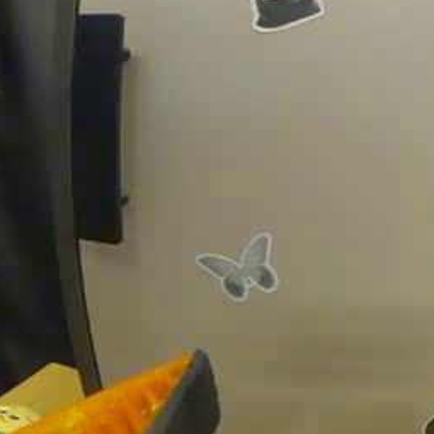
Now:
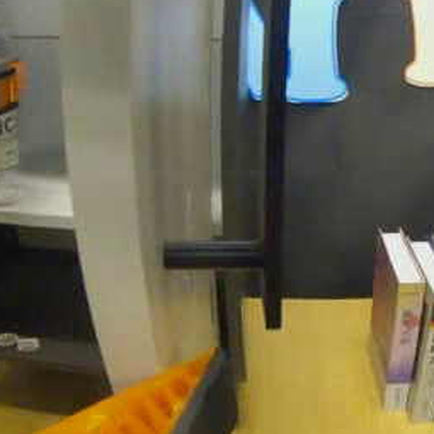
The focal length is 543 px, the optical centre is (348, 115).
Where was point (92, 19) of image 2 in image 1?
moved
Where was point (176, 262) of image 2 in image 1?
moved
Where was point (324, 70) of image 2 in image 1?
out of view
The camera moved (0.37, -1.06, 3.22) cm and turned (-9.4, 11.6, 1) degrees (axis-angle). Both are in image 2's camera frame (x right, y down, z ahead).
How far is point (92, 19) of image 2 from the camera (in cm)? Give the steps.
Same point in image 1: it moved, so can't triangulate
Depth ≈ 10.2 cm
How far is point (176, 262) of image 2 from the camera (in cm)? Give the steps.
Same point in image 1: it moved, so can't triangulate
Depth ≈ 14.6 cm
